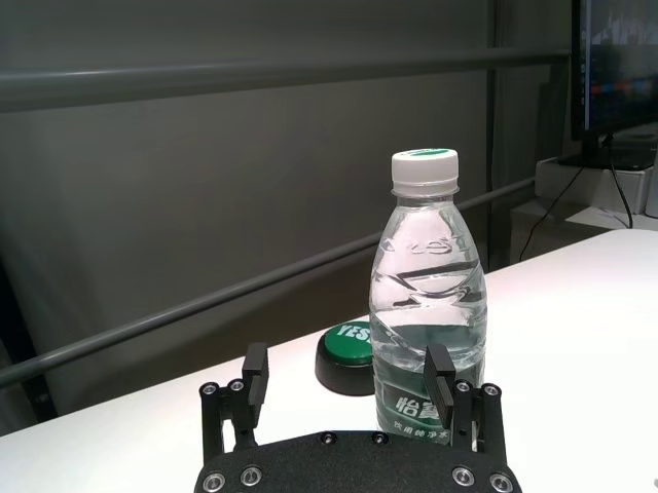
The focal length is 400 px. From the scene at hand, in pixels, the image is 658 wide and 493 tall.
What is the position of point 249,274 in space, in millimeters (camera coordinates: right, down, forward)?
(-177, 67, 937)

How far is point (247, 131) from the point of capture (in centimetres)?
85.0

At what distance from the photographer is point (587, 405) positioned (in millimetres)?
327

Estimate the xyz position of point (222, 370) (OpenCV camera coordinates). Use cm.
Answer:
(-10.9, 13.2, 42.5)

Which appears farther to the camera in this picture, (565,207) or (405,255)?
(565,207)

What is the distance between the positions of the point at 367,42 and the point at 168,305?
2.499ft

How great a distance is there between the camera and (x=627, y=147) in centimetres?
110.3

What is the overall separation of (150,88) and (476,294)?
0.503 m

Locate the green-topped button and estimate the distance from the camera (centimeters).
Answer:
[349, 354], 36.9 centimeters

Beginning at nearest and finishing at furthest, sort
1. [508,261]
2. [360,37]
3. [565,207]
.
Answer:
1. [360,37]
2. [565,207]
3. [508,261]

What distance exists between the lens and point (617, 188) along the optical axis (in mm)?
950

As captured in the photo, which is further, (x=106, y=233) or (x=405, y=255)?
(x=106, y=233)

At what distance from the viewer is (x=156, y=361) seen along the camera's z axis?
0.871 metres

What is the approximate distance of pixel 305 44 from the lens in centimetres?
87.8

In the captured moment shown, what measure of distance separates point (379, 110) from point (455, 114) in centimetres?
29.6

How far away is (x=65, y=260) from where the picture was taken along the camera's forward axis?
71.9cm

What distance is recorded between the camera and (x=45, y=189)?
0.679 meters

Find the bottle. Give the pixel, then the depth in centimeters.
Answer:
(429, 298), 19.5 centimeters

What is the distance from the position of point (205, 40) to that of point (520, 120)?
3.545ft
